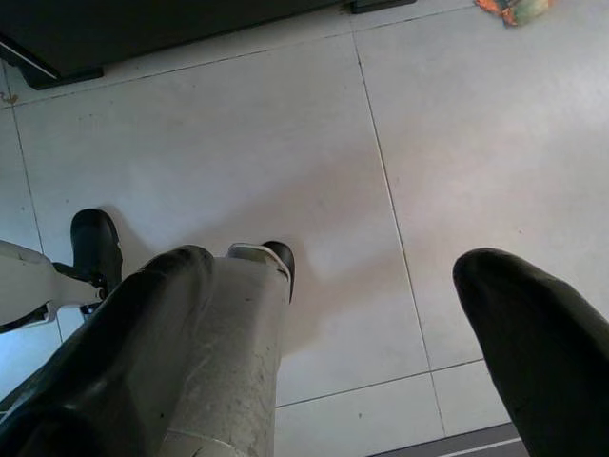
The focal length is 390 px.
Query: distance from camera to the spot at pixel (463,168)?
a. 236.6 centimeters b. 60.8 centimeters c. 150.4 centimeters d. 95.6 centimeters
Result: b
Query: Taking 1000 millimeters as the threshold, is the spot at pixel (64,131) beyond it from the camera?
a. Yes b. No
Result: b
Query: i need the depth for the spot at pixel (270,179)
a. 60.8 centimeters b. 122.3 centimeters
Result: a
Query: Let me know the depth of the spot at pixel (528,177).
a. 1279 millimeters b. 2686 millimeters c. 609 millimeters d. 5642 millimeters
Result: c
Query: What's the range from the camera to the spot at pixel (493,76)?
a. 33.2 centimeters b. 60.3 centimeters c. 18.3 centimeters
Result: b
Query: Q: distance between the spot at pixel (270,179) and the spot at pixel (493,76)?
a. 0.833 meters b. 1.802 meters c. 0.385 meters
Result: c
